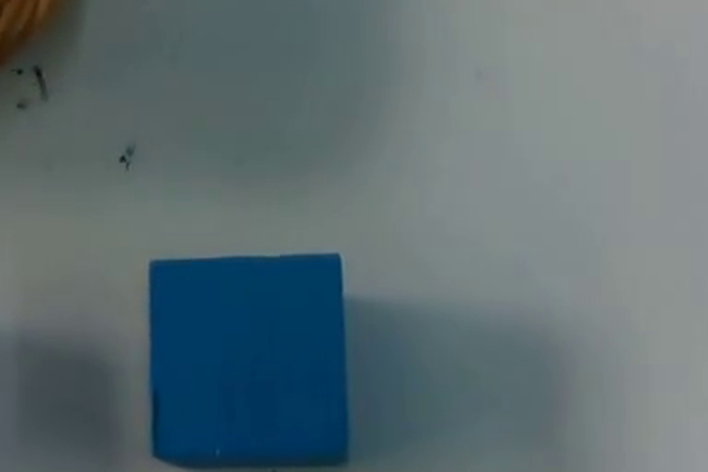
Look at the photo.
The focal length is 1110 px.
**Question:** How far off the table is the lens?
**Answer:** It's 0.324 meters up.

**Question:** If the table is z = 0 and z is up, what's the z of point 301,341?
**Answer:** Its height is 0.050 meters.

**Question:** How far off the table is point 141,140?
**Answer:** Its height is 0.000 meters.

